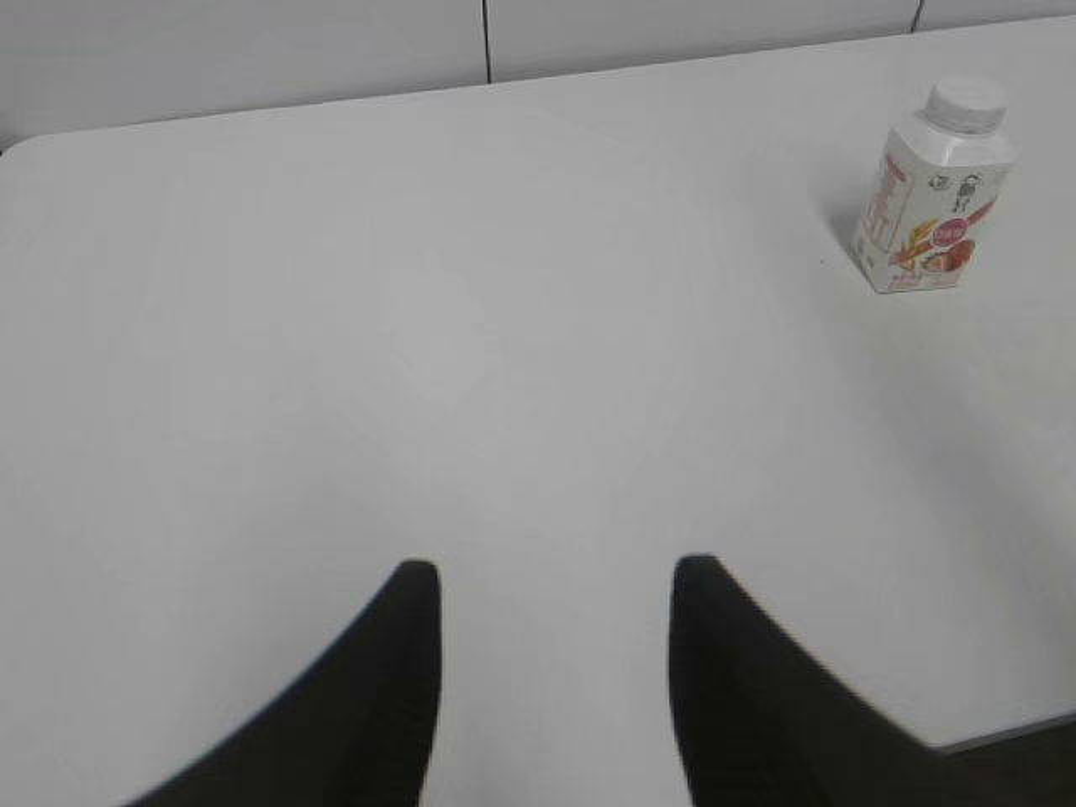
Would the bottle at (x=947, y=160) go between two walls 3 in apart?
Yes.
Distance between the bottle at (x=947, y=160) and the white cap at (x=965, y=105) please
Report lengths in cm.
Approx. 2.7 cm.
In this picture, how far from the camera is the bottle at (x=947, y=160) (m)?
Approx. 0.410 m.
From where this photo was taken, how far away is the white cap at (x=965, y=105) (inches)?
Approx. 15.9 in.
